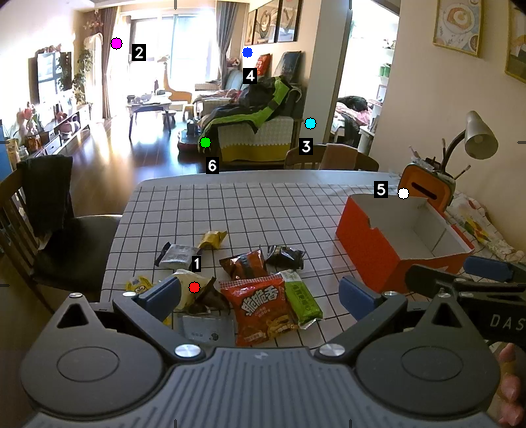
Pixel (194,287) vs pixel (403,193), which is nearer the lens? pixel (194,287)
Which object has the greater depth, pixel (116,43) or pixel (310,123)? pixel (116,43)
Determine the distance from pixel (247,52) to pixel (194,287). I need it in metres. 4.44 meters
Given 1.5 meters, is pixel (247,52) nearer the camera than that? no
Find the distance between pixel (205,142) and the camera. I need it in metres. 2.11 meters
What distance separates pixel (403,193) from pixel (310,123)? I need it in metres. 1.81 meters
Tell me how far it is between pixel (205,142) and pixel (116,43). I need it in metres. 3.41 meters
